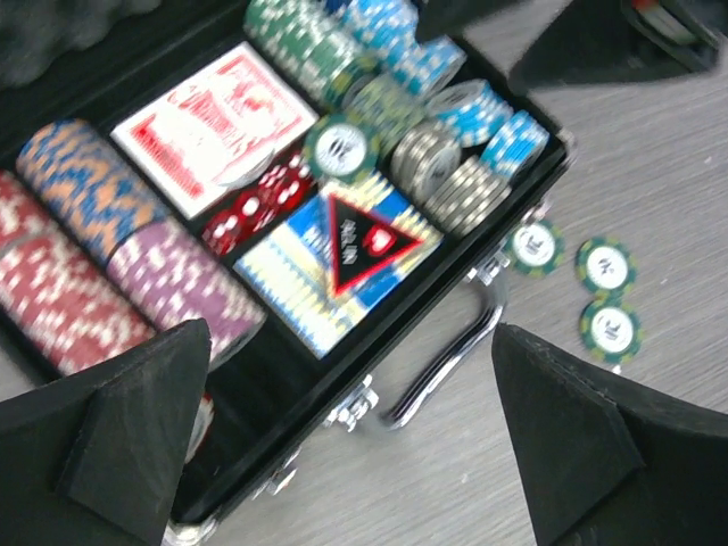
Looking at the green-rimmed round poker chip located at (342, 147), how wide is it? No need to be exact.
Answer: The physical width of the green-rimmed round poker chip located at (342, 147) comes out to 4 centimetres.
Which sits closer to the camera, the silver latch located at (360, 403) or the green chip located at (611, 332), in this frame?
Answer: In this photo, of the silver latch located at (360, 403) and the green chip located at (611, 332), the one closer to the camera is the silver latch.
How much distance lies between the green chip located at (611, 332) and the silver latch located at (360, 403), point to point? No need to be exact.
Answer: The distance separating the green chip located at (611, 332) and the silver latch located at (360, 403) is roughly 17 centimetres.
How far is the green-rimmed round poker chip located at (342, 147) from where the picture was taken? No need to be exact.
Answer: The camera sees the green-rimmed round poker chip located at (342, 147) at a depth of 26 centimetres.
